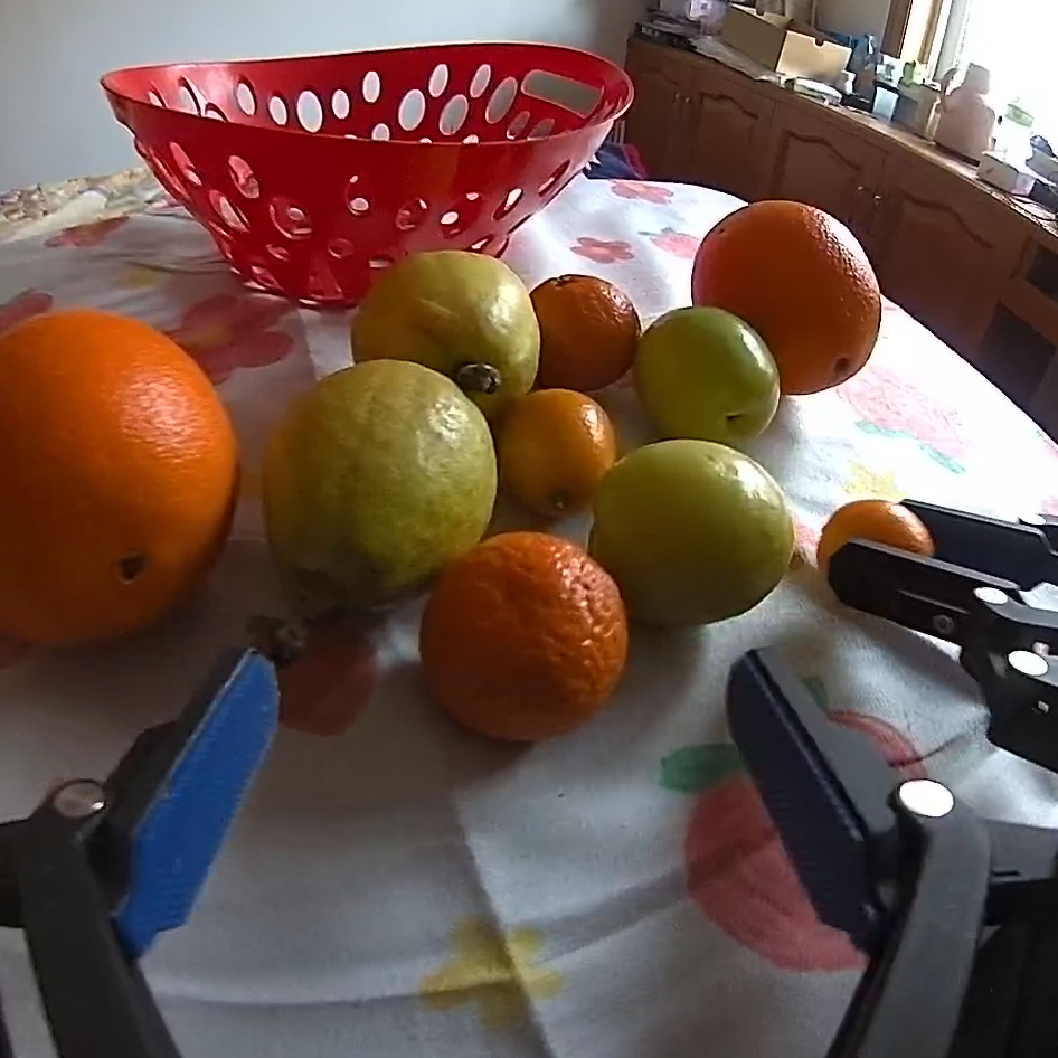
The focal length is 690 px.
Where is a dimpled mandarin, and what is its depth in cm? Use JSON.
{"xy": [526, 635], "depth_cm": 12.9}
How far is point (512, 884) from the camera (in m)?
0.126
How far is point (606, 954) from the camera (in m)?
0.115
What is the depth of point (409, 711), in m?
0.156
